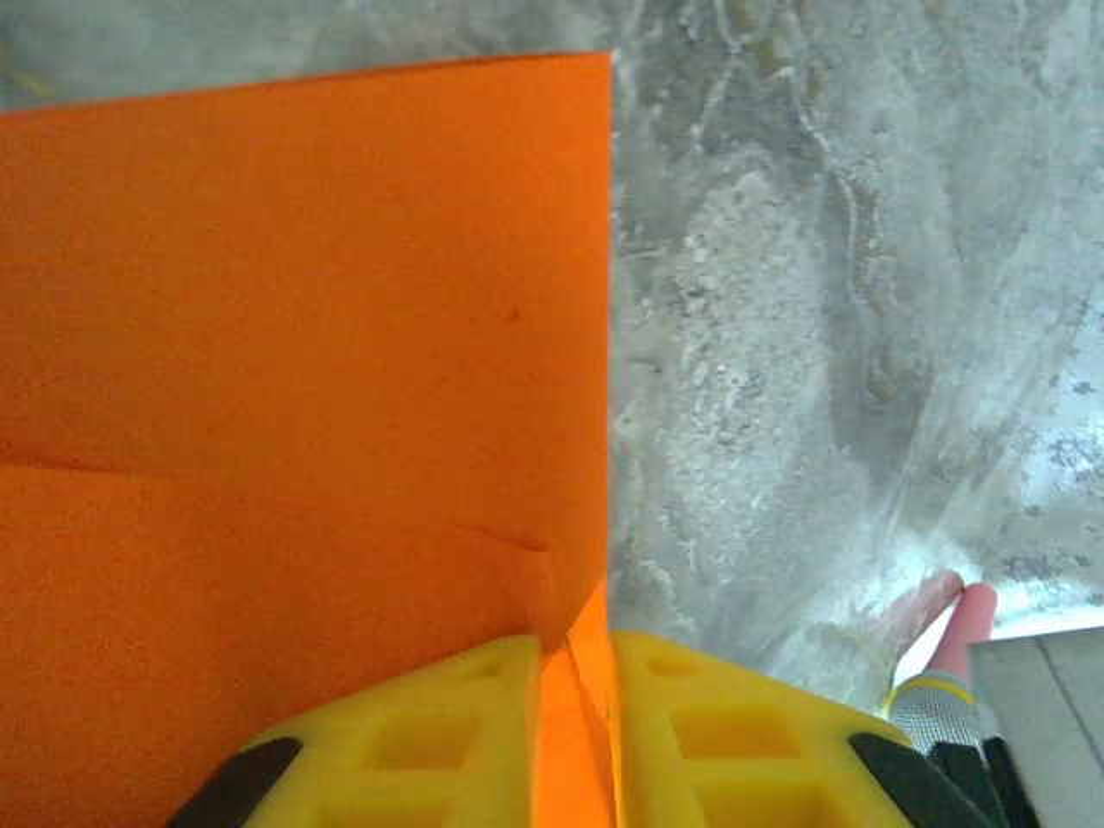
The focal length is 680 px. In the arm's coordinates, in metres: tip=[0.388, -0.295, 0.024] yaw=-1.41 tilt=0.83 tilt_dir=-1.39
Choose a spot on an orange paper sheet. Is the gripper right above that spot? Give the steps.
Orange paper sheet: at (304, 306)
Spot straight below the gripper: (566, 667)
Gap right in the picture ~ -0.026 m
Gap up in the picture ~ 0.056 m
Picture right, in the arm's axes = (cos(yaw), sin(yaw)) = (cos(-1.41), sin(-1.41)) = (0.160, -0.987)
Picture up, in the arm's axes = (-sin(yaw), cos(yaw)) = (0.987, 0.160)
Move = gap right * picture right + gap up * picture up = -0.026 * (0.160, -0.987) + 0.056 * (0.987, 0.160) = (0.051, 0.035) m
Target = tip + move = (0.388, -0.295) + (0.051, 0.035) = (0.439, -0.260) m
Distance to move = sqrt(0.051**2 + 0.035**2) = 0.062 m
Lined up (within 0.02 m)? 0.062 >= 0.02, so no
